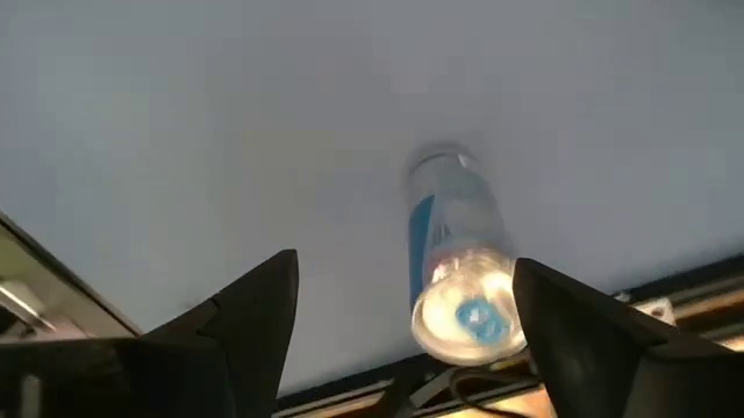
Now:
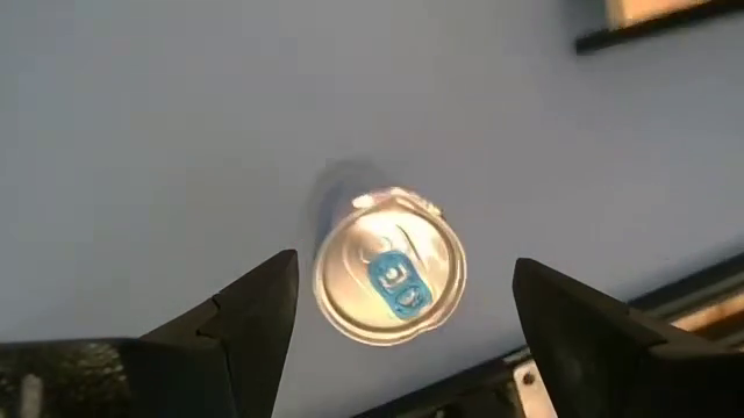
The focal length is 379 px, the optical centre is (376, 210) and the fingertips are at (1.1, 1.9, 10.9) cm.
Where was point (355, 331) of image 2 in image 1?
[436, 348]
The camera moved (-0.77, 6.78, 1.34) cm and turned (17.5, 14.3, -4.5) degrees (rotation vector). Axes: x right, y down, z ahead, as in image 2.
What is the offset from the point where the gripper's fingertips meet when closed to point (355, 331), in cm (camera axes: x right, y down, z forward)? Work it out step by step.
In image 1: (436, 348)
Lens distortion: small
Corrected for the turn = (436, 348) rotated by (-17.5, -14.3, 4.5) degrees = (324, 501)
Parallax in y = 501 - 331 = 170 px
Pixels from centre = 501 - 210 = 291 px
Depth = (focal length * move down - pixels from centre * move ahead) / parallax = (379 * 6.78 - 291 * 1.34) / 170 = (2569.62 - 389.94) / 170 = 2179.68 / 170 = 12.8 cm
Right of the camera = (x - centre x) * depth / focal length = (355 - 376) * 12.8 / 379 = -0.7 cm
Down from the camera = (y - centre y) * depth / focal length = (331 - 210) * 12.8 / 379 = 4.1 cm
Offset = (right, down, depth) - fingertips = (-0.7, 4.1, 12.8) - (1.1, 1.9, 10.9) = (-1.8, 2.2, 1.9) cm
Would closing now pinch that exact spot? no
